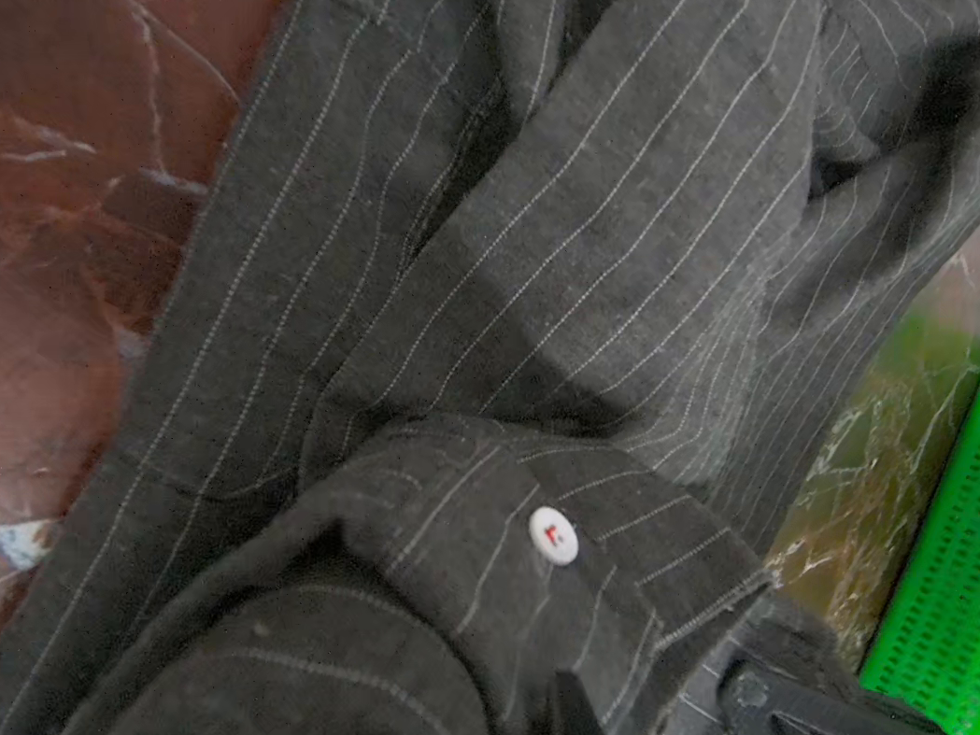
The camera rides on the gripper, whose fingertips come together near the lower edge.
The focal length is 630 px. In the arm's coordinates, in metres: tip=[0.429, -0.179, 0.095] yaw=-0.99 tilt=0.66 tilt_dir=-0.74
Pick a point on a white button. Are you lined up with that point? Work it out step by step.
White button: pixel (553, 533)
Going straight down, the gripper lands at: (296, 482)
Error right in the picture ≈ 0.026 m
Error up in the picture ≈ 0.009 m, after correcting for the viewing angle (in raw pixels, the point is below the landing spot)
Picture right, in the arm's axes = (cos(yaw), sin(yaw)) = (cos(-0.99), sin(-0.99)) = (0.549, -0.836)
Picture up, in the arm's axes = (-sin(yaw), cos(yaw)) = (0.836, 0.549)
Move = error right · picture right + error up · picture up = 0.026 · (0.549, -0.836) + 0.009 · (0.836, 0.549) = (0.022, -0.017) m
Target = tip + move = (0.429, -0.179) + (0.022, -0.017) = (0.451, -0.196) m
Length of the move = √(0.022² + (-0.017)²) = 0.028 m
Lined up (within 0.02 m)? 0.028 ≥ 0.02, so no
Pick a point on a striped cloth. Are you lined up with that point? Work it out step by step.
Striped cloth: pixel (678, 55)
Going straight down, the gripper lands at: (296, 482)
Error right in the picture ≈ 0.078 m
Error up in the picture ≈ 0.093 m
Picture right, in the arm's axes = (cos(yaw), sin(yaw)) = (cos(-0.99), sin(-0.99)) = (0.549, -0.836)
Picture up, in the arm's axes = (-sin(yaw), cos(yaw)) = (0.836, 0.549)
Move = error right · picture right + error up · picture up = 0.078 · (0.549, -0.836) + 0.093 · (0.836, 0.549) = (0.121, -0.014) m
Target = tip + move = (0.429, -0.179) + (0.121, -0.014) = (0.550, -0.193) m
Length of the move = √(0.121² + (-0.014)²) = 0.122 m
Lined up (within 0.02 m)? 0.122 ≥ 0.02, so no
